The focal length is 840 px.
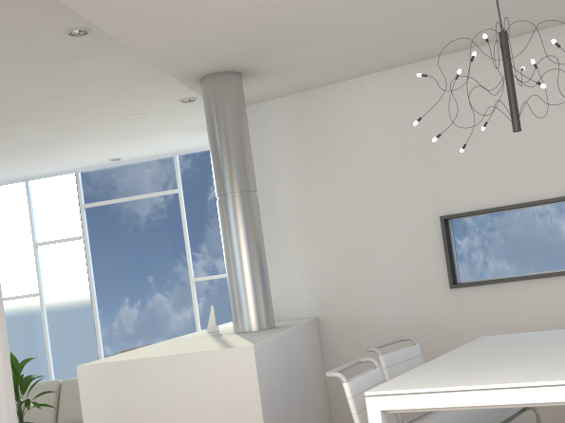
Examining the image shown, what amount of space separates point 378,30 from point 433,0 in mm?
394

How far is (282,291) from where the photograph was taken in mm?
5171

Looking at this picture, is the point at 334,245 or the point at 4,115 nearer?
the point at 334,245

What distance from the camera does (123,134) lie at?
6632 millimetres

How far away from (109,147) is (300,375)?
3572 mm

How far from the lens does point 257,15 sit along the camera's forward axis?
3.59 metres

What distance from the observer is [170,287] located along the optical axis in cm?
793

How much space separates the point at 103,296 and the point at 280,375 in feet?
15.4

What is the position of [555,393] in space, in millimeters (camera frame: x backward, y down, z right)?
(-2155, 463, 693)

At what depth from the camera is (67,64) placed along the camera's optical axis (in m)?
4.57

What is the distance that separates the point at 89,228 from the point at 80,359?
1291 mm

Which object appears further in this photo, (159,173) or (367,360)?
(159,173)

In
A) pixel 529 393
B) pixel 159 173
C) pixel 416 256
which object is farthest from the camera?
pixel 159 173

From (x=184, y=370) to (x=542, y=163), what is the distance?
2.31 m

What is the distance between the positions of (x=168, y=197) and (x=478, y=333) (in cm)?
406

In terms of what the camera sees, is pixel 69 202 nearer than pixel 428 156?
No

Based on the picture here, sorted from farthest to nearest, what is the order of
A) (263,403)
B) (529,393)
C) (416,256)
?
(416,256), (263,403), (529,393)

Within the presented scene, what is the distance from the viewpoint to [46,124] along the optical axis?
5914mm

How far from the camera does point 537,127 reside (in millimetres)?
4529

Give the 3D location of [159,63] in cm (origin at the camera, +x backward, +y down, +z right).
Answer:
(-408, -71, -60)

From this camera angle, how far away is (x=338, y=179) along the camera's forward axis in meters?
5.02

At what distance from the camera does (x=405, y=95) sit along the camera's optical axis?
4.85 metres

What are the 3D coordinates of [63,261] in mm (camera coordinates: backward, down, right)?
(-8144, 488, -2152)
